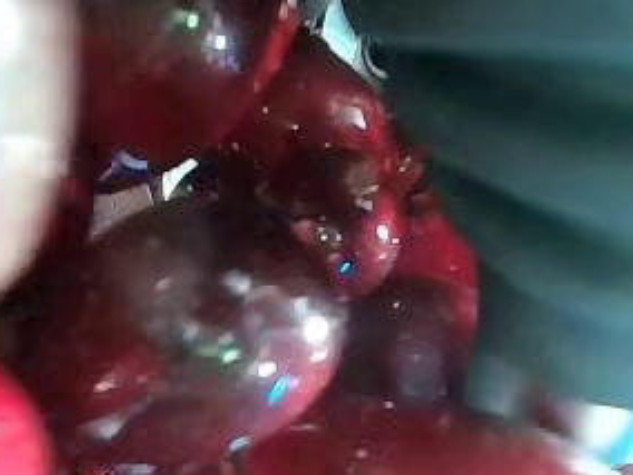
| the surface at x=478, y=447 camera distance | 7.2 centimeters |
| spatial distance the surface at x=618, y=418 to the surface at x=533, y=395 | 0.8 centimeters |
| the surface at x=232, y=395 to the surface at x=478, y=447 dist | 2.6 centimeters |
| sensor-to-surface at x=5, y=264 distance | 6.2 centimeters |
